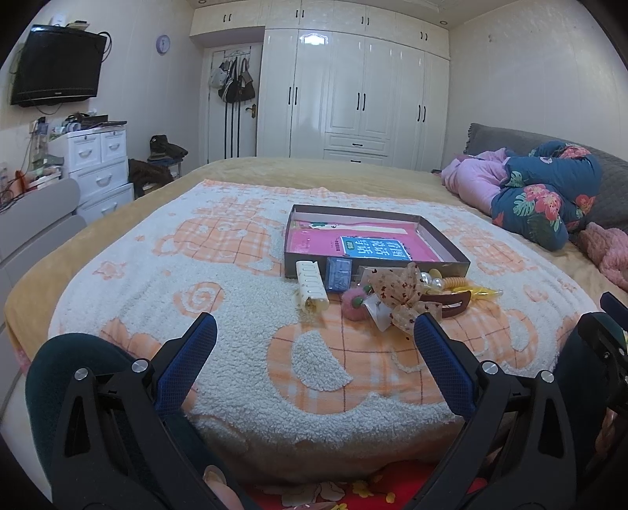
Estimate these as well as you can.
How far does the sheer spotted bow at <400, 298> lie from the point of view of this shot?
From the lens, the sheer spotted bow at <400, 298> is about 235 mm away.
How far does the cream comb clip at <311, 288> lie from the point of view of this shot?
From the lens, the cream comb clip at <311, 288> is about 254 mm away.
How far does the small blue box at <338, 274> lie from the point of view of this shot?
From the lens, the small blue box at <338, 274> is about 295 mm away.
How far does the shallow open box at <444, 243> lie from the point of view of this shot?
From the lens, the shallow open box at <444, 243> is about 427 mm away.
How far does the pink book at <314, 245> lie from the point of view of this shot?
From the lens, the pink book at <314, 245> is about 429 mm away.
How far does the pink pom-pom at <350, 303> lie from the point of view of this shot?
From the lens, the pink pom-pom at <350, 303> is about 260 mm away.
